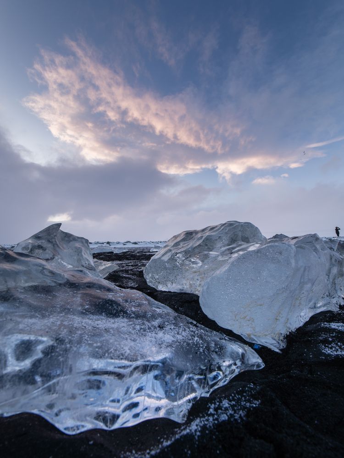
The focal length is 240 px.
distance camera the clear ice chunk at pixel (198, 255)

188.3 cm

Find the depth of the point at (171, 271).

192.3 cm

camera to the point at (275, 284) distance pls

124.6 cm

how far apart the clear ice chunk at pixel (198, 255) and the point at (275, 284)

72.1 cm

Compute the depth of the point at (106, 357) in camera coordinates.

91.4 cm

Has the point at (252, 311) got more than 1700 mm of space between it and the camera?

no

